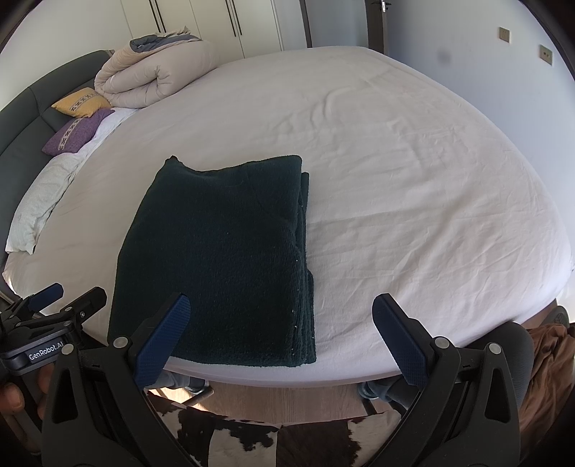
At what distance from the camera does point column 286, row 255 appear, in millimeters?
Around 180 millimeters.
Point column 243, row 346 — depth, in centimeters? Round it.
14 centimeters.
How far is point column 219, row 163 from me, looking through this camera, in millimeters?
That's 316 millimeters.
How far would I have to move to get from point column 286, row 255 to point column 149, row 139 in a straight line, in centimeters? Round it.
I'd say 52 centimeters.
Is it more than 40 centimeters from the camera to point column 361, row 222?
No
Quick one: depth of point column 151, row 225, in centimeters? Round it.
24 centimeters from the camera.
